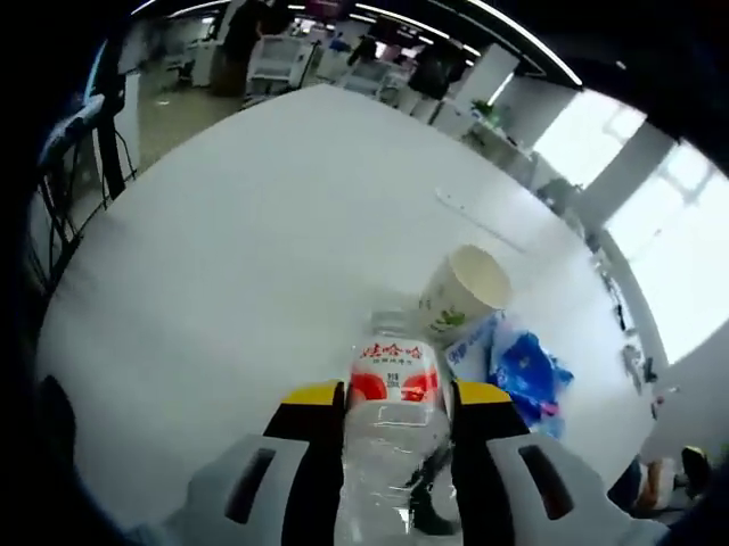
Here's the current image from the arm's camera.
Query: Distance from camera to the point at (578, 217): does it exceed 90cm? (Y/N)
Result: Y.
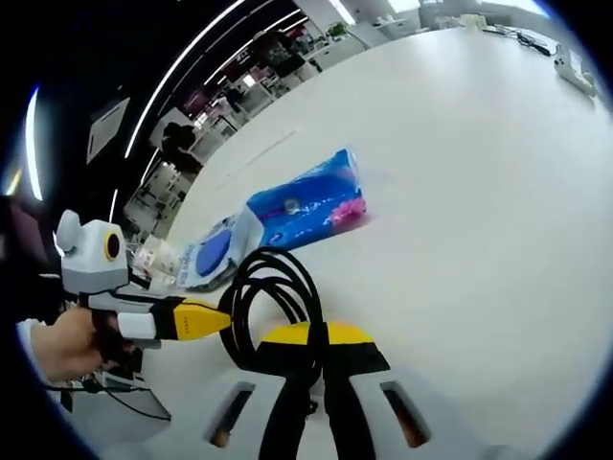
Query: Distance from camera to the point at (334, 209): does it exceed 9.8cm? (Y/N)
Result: Y.
